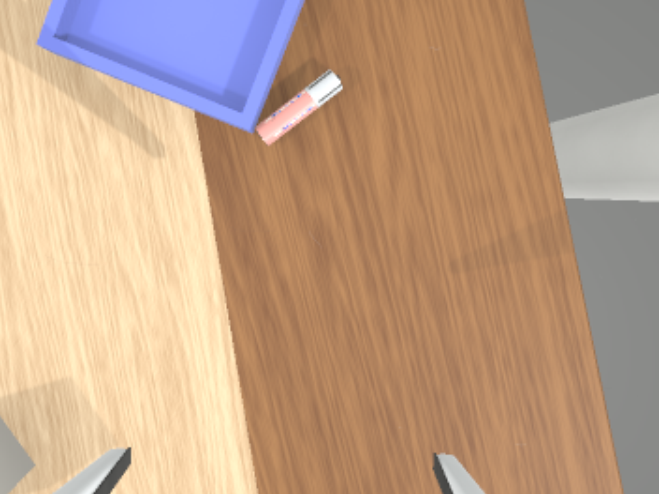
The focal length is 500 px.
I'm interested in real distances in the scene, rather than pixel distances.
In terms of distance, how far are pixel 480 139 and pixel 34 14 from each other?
21.5 cm

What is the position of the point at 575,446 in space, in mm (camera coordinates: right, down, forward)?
(126, 101, 258)

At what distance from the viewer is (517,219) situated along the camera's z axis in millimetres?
243

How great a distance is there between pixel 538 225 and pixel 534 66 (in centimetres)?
7.7

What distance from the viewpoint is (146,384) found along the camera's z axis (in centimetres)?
24.4

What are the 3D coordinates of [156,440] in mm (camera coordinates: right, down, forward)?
(-84, 94, 248)

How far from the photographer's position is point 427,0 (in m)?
0.229

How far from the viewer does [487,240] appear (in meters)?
0.244

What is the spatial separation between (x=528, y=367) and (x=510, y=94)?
0.444ft

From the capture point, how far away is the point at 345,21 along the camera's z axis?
9.01 inches

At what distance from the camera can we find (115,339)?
24.1cm

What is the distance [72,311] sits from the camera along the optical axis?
239mm

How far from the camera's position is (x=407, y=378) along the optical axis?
0.250 m

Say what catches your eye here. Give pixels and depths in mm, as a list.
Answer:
- battery (298, 107): 222 mm
